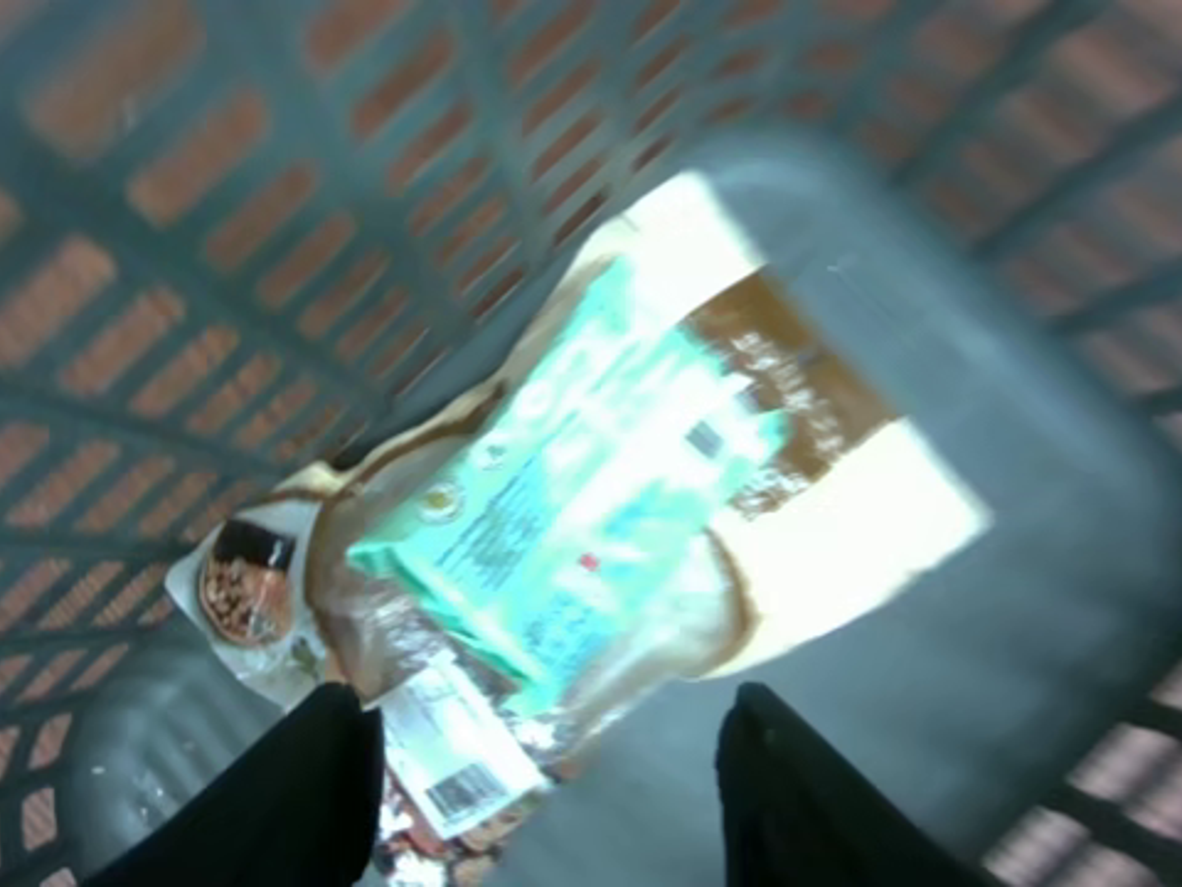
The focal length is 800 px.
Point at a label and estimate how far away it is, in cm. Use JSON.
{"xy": [459, 762], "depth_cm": 24.4}
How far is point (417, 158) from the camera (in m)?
0.174
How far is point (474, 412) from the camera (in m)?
0.270
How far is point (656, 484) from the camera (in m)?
0.236
